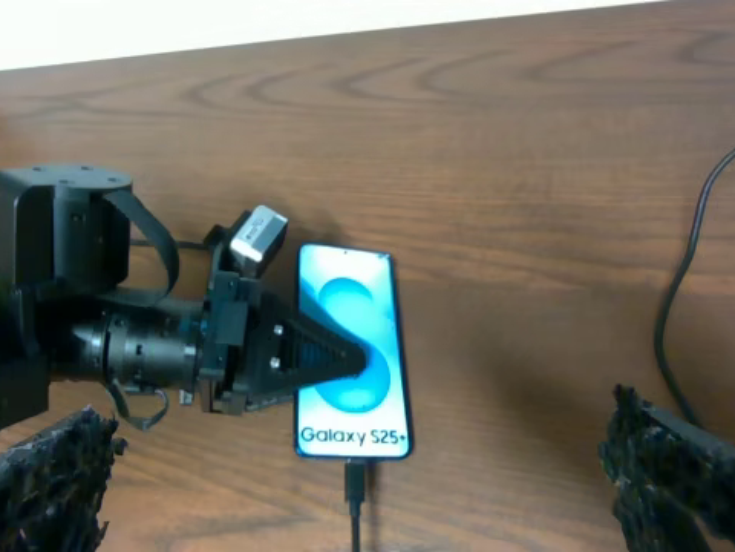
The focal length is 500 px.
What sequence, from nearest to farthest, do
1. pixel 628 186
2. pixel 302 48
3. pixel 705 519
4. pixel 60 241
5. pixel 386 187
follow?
pixel 705 519 < pixel 60 241 < pixel 628 186 < pixel 386 187 < pixel 302 48

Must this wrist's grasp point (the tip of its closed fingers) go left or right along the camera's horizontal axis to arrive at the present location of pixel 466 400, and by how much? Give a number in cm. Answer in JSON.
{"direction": "right", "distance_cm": 6.9}

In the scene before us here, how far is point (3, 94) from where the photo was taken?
70.7 cm

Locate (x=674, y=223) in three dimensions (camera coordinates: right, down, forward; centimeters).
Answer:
(22.4, -3.9, 37.1)

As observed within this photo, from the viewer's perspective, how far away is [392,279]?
388mm

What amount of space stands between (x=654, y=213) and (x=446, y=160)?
171 mm

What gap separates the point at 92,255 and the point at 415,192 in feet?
0.88

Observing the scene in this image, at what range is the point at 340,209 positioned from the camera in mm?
445

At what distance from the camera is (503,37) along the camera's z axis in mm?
531

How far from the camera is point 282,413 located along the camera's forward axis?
351 mm

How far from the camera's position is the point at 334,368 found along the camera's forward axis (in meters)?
0.31

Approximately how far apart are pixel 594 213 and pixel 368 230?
0.586ft

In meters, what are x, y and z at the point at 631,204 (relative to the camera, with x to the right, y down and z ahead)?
(0.201, -0.054, 0.387)

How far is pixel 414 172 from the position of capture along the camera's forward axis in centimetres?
45.1

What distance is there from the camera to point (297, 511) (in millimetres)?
314

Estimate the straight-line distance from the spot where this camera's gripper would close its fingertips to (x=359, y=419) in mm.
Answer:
232

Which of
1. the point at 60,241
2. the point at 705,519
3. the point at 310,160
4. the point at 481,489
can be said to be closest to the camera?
the point at 705,519

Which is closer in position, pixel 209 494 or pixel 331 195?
pixel 209 494

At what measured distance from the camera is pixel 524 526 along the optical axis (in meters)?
0.29

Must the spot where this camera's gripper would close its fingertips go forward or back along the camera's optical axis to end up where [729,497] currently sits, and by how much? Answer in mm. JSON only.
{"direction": "back", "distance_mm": 26}

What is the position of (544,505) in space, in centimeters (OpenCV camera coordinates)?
(10.1, 13.2, 28.9)

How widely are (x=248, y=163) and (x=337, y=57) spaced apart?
6.97 inches

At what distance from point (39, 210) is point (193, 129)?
1.167ft

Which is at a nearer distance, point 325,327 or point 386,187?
point 325,327

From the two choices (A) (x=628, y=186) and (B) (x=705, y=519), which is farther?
(A) (x=628, y=186)

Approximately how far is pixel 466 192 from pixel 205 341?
0.26 m

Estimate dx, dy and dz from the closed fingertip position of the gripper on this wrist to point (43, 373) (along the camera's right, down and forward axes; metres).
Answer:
(-0.158, 0.014, 0.146)
